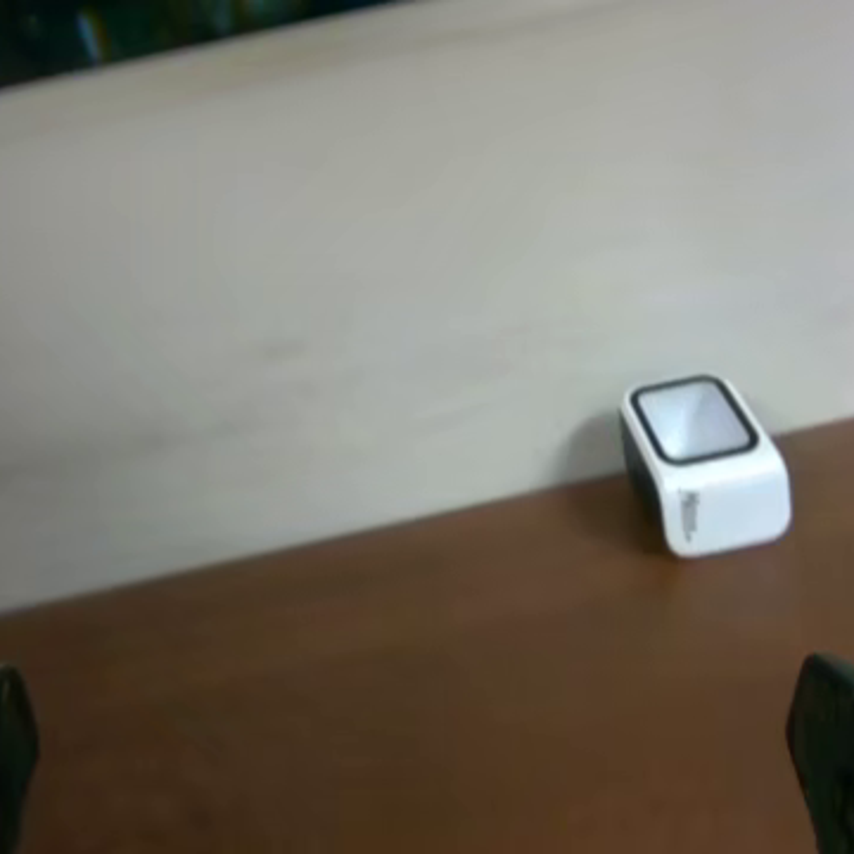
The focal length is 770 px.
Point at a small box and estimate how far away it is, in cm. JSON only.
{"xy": [708, 470], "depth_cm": 53.5}
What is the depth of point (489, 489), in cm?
67.3
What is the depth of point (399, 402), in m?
0.632
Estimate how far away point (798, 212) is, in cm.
59.9
